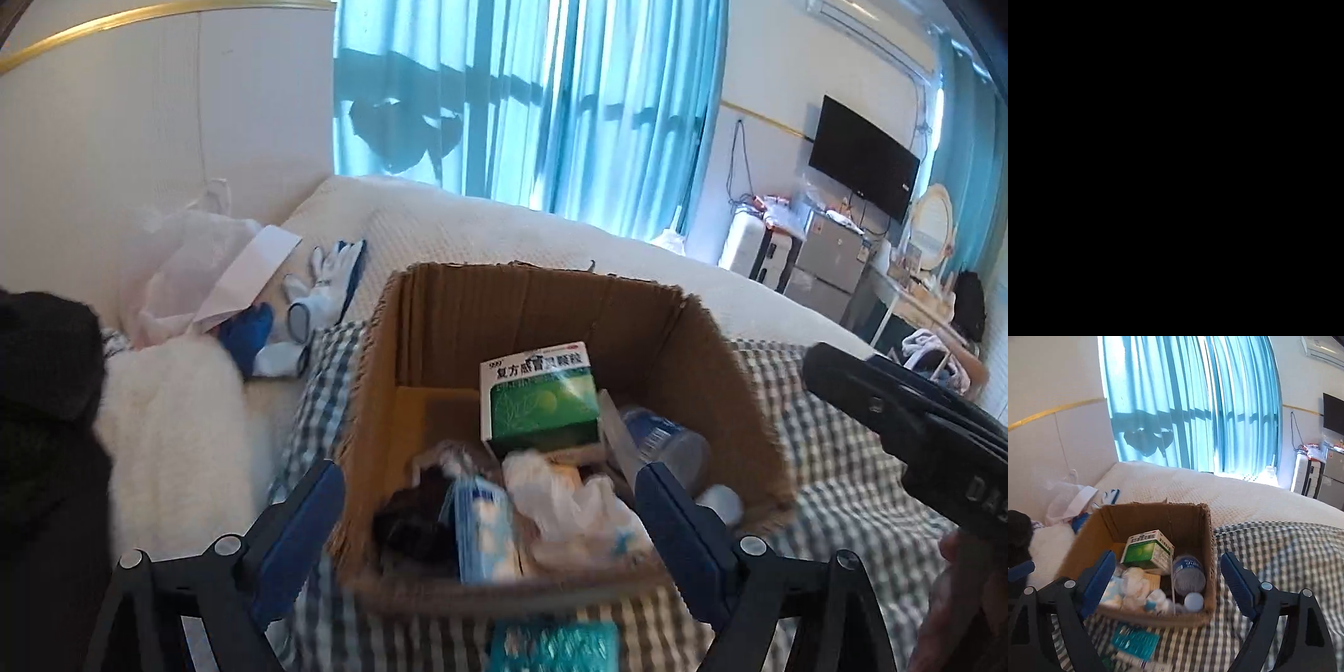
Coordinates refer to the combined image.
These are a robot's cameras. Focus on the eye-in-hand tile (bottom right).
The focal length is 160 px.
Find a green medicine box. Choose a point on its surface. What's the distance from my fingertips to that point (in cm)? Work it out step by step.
Where the fingertips would meet: at (1168, 553), depth ≈ 12.9 cm
Green medicine box: at (1147, 548), depth ≈ 31.8 cm
Forward = object depth - fingertip depth = 31.8 - 12.9 = 18.9 cm
Right of the fingertips ≈ -4.2 cm
Down from the fingertips ≈ 4.3 cm
Straight-line distance = √(forward² + right² + down²) = √(18.9² + (-4.2)² + 4.3²) = 19.8 cm
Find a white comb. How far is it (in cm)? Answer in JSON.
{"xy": [1173, 591], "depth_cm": 27.1}
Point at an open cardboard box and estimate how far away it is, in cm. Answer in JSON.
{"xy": [1155, 514], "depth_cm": 36.3}
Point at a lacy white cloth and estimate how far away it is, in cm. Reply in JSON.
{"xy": [1134, 581], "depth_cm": 28.0}
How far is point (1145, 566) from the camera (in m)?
0.319
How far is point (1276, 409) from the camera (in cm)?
131.7
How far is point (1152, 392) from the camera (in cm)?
96.9
